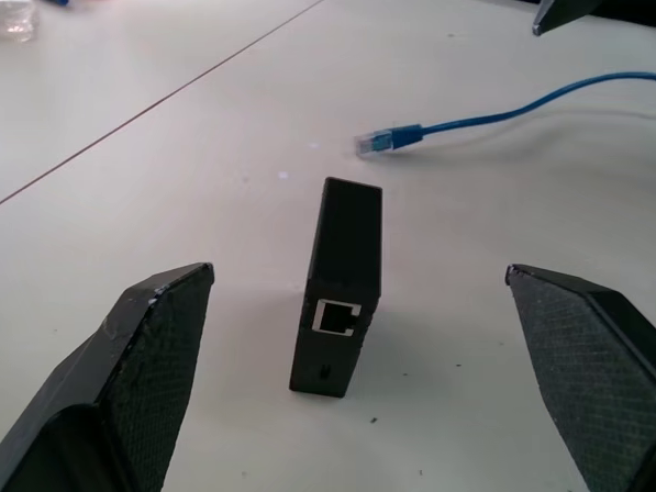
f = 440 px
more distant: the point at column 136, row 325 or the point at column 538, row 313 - the point at column 538, row 313
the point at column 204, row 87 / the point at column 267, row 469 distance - 25.2 centimetres
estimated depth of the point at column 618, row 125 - 30.3 centimetres
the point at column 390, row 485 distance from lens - 12.0 centimetres
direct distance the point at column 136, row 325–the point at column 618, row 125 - 34.4 centimetres
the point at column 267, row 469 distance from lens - 11.8 centimetres
